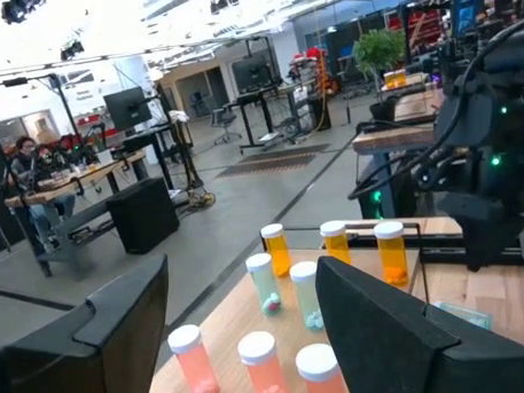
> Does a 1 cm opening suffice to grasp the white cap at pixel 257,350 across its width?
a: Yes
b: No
b
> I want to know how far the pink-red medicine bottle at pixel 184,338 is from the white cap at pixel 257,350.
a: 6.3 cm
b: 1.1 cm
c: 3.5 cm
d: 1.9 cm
a
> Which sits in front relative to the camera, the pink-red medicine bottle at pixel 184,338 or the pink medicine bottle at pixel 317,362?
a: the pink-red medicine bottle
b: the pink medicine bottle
b
